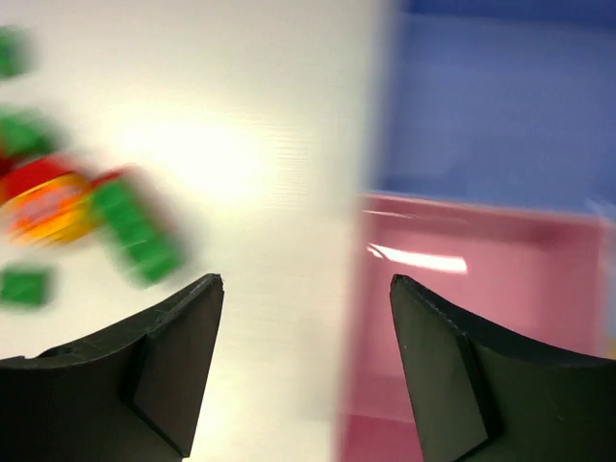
**If the photo were read like a map with north at the top, which of the small orange lego at pixel <48, 197> or the square four-studded green brick at pixel <24, 284> would be further north?
A. the square four-studded green brick B. the small orange lego**
B

**Which side of the frame, left or right, holds the small orange lego at pixel <48, 197>?
A. right B. left**
B

